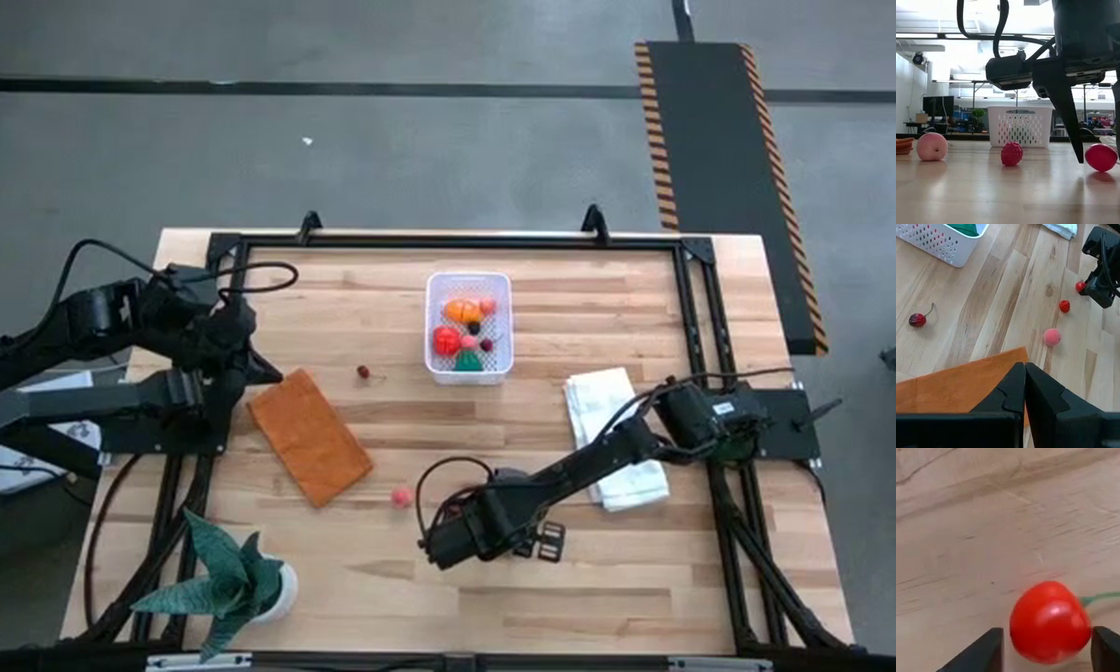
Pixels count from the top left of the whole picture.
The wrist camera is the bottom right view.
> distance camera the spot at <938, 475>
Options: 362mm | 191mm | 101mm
101mm
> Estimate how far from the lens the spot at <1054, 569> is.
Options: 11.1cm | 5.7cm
11.1cm
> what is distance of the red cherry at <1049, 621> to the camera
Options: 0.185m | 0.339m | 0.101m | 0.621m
0.101m
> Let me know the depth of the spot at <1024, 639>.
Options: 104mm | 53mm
104mm
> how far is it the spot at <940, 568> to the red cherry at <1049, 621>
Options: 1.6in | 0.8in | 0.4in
1.6in
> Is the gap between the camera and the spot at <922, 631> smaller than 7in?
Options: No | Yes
Yes
